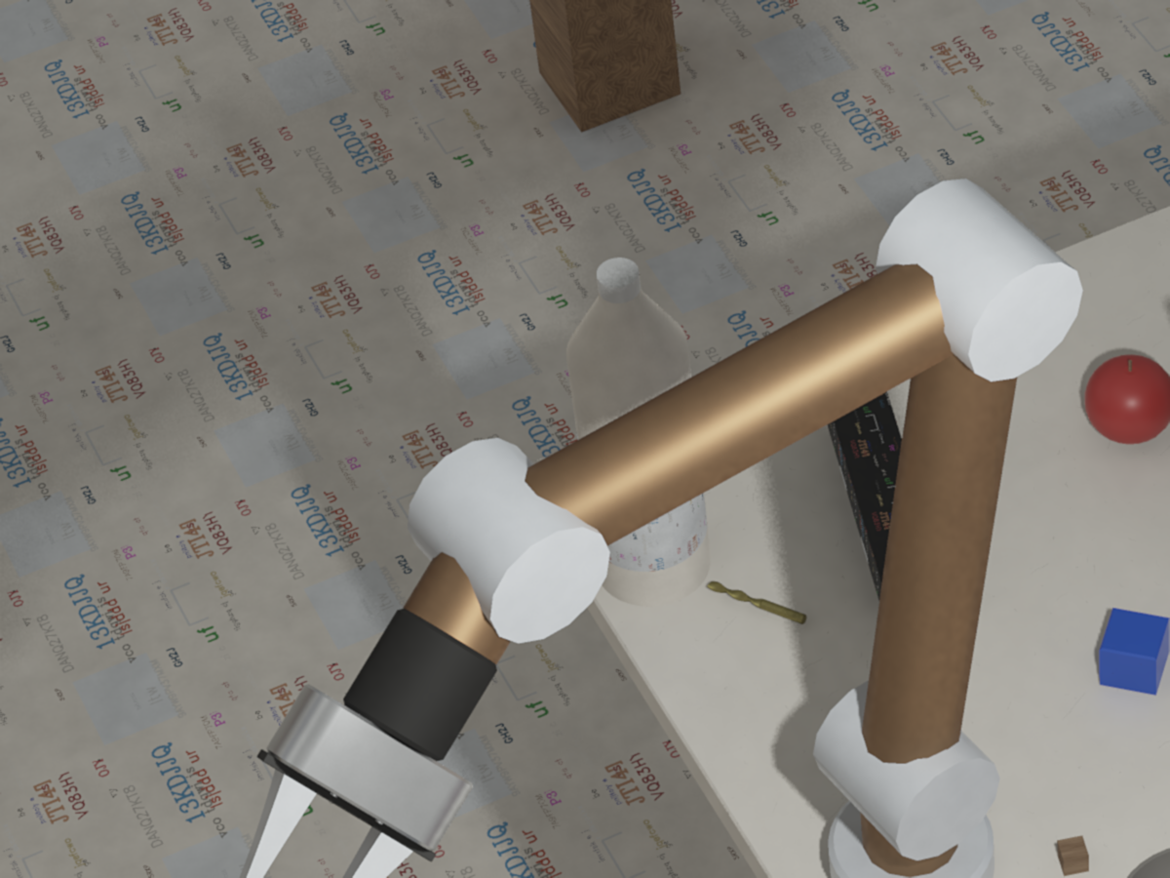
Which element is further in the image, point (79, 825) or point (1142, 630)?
point (79, 825)

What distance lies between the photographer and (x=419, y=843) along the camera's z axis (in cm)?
272.2

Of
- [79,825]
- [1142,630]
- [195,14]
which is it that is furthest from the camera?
[195,14]

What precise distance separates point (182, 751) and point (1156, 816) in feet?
4.35

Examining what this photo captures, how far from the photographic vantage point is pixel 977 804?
3.02 m

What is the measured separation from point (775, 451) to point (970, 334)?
0.471 ft

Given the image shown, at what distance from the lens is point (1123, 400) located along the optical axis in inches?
131.16

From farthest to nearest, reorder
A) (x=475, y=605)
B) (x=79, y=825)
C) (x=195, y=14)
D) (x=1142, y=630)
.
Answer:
(x=195, y=14), (x=79, y=825), (x=1142, y=630), (x=475, y=605)

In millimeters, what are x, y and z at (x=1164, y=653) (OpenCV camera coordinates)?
(422, 156, 3209)

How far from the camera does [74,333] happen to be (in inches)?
180.95

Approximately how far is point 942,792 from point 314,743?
0.51m

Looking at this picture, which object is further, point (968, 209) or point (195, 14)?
point (195, 14)

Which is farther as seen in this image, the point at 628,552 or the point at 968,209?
the point at 628,552

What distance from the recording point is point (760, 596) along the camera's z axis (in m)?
3.31

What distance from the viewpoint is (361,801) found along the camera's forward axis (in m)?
2.71

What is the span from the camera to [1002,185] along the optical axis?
461.8 centimetres

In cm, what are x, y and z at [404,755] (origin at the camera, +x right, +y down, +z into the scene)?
(-11.1, 19.5, 271.2)

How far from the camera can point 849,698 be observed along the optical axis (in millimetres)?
3027

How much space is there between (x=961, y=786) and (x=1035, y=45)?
1896mm

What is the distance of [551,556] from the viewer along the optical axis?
270.1cm

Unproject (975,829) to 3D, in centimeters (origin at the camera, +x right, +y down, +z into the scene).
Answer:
(27.4, 27.4, 309.4)

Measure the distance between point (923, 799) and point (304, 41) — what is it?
6.841ft

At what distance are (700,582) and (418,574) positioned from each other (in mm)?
1037
